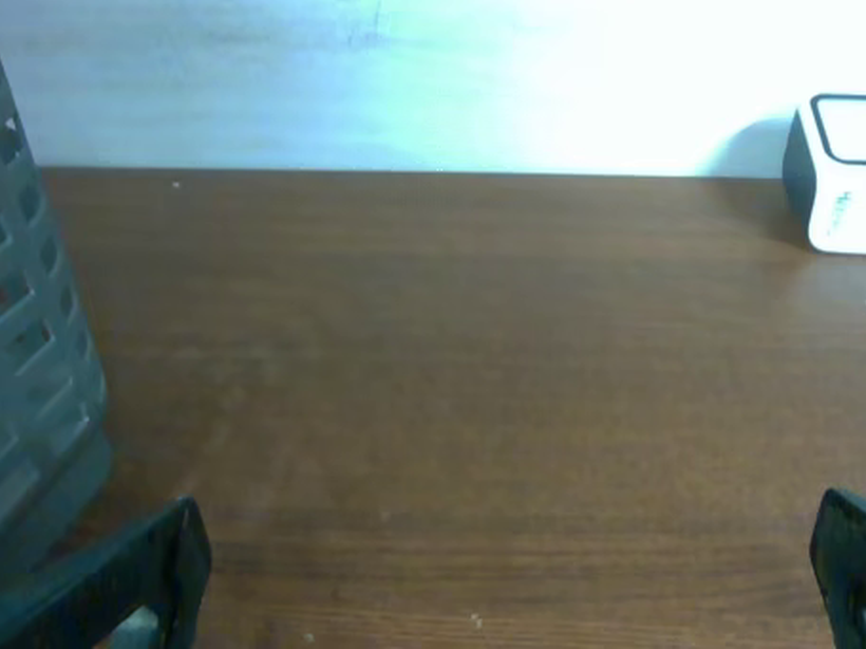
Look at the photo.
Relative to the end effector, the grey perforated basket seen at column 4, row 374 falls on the left.
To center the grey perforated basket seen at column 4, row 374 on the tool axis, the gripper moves 18.8 cm left and 4.9 cm down.
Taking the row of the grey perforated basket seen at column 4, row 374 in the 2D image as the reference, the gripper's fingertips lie below it.
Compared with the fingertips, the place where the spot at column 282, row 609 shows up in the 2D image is lower.
